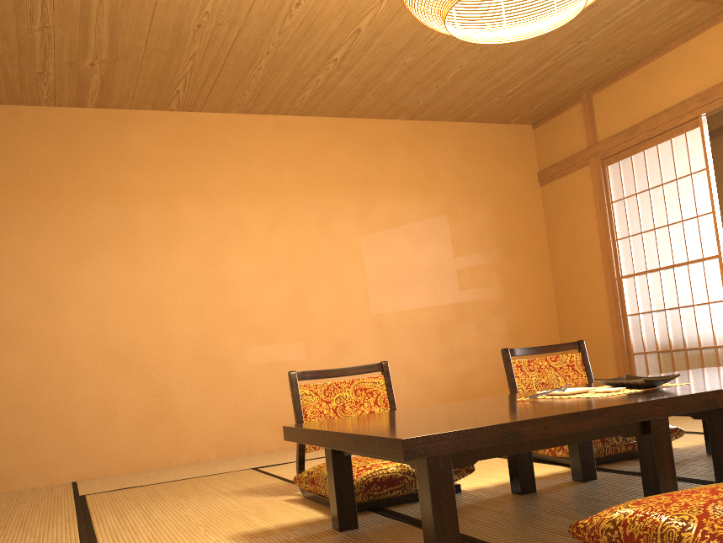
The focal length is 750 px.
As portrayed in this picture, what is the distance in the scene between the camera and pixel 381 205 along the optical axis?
597 centimetres

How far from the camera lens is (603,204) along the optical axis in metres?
5.81

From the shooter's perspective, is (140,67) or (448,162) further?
(448,162)

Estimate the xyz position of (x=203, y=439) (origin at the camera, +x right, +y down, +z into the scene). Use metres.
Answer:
(-1.10, 1.16, 5.17)

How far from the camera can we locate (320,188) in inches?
228

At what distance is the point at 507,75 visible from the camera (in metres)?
5.41

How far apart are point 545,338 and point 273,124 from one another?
9.42 ft

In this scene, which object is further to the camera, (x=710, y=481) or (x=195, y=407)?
(x=195, y=407)

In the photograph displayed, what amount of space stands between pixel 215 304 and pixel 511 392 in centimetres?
248

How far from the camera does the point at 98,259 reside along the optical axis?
5.12 meters

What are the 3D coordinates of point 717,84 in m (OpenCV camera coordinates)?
(2.28, -1.20, 4.76)

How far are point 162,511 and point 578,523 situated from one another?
212 cm

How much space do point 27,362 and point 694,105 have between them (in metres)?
4.67

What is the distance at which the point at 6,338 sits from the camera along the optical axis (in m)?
4.83

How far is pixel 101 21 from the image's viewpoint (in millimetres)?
4083

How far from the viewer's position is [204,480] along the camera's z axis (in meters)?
4.16

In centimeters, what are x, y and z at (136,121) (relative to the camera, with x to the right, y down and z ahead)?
(-158, -105, 536)

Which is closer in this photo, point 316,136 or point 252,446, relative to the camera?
point 252,446

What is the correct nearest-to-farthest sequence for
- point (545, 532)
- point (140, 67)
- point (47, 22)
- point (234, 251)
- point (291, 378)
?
point (545, 532)
point (291, 378)
point (47, 22)
point (140, 67)
point (234, 251)

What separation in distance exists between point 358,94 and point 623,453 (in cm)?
332

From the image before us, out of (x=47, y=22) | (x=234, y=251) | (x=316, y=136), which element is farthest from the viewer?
(x=316, y=136)

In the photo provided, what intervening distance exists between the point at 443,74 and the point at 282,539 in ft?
12.3

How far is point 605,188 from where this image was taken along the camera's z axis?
5805 millimetres
